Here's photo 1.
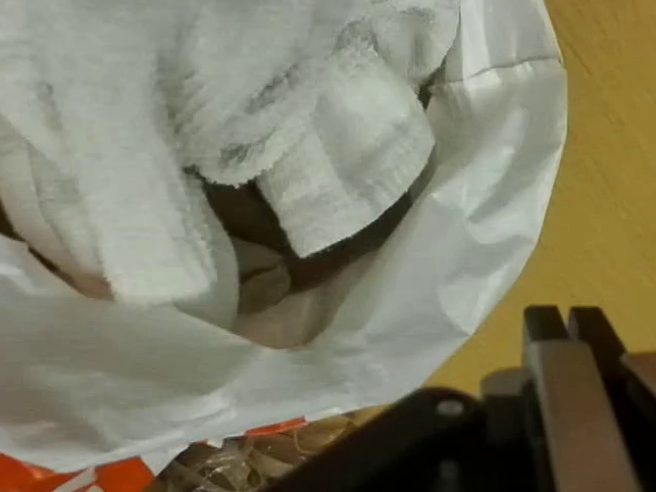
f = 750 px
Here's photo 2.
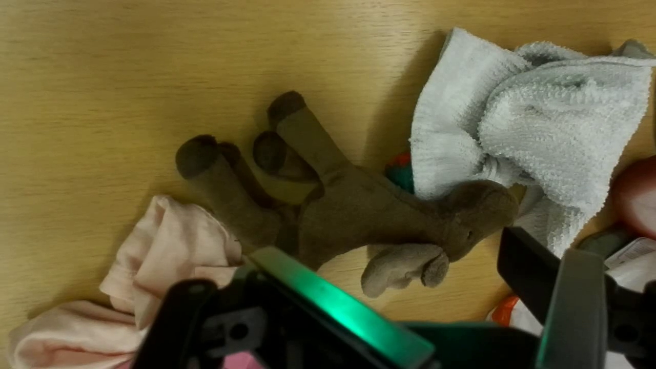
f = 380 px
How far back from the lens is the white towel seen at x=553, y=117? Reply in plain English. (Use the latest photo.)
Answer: It's 28.1 cm away.
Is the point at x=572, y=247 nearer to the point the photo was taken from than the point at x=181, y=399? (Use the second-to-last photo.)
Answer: no
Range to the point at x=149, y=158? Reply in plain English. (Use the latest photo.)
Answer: 28.6 cm or so.
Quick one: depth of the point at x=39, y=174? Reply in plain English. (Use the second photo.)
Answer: 27.7 cm, roughly.
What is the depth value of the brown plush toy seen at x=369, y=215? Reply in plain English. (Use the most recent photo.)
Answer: Maybe 25.7 cm.
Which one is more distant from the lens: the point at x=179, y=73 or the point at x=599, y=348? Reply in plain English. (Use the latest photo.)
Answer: The point at x=179, y=73.
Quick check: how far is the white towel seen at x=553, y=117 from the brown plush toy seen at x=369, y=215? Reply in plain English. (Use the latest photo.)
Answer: I'd say 15.9 cm.
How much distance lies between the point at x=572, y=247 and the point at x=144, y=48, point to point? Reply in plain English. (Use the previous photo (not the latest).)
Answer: 30.0 cm
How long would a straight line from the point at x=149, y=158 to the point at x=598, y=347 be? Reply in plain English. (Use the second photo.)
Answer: Approximately 28.9 cm.
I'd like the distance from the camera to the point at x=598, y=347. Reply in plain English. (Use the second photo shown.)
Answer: 7.9 cm or so.
